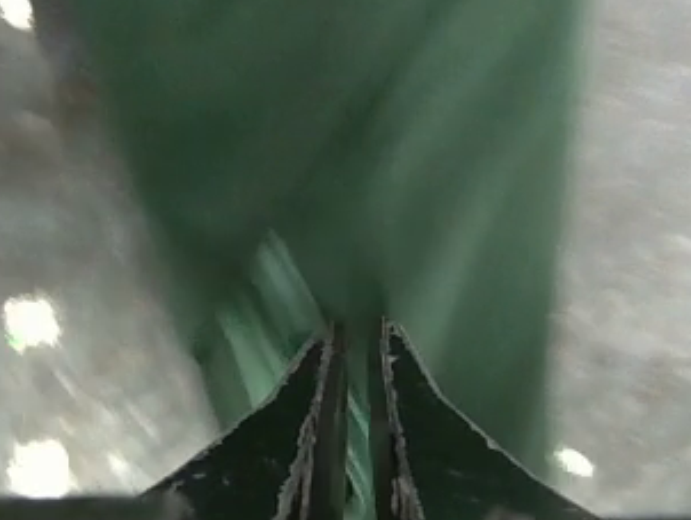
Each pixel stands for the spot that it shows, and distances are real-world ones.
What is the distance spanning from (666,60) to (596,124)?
2.6 cm

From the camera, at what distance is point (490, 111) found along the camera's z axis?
0.176 meters

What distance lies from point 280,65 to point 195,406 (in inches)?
2.63

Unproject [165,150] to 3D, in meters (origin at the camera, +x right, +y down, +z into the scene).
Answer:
(-0.029, -0.018, 0.144)

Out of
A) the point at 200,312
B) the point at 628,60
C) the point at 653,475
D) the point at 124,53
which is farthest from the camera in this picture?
the point at 653,475

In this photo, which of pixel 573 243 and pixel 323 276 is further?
pixel 573 243

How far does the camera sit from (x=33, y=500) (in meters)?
0.035

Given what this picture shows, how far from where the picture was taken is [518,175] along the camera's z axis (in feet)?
0.622

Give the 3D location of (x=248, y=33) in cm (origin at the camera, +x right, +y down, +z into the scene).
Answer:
(-1.5, -3.6, 14.2)

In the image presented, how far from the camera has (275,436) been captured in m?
0.098

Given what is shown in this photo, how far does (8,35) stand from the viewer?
0.122 metres

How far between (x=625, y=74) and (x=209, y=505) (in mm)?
162

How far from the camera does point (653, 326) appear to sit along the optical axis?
0.866 ft

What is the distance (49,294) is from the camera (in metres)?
0.143

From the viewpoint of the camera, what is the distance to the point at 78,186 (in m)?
0.138

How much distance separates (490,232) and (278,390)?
0.090 meters

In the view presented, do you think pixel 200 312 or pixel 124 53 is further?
pixel 200 312

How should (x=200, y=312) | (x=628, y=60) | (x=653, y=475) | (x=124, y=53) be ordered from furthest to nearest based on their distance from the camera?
1. (x=653, y=475)
2. (x=628, y=60)
3. (x=200, y=312)
4. (x=124, y=53)

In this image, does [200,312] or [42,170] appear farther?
[200,312]

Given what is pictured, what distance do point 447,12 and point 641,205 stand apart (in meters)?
0.098

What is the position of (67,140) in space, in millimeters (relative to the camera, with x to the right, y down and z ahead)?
(-41, -18, 134)

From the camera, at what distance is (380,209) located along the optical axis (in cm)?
17.0
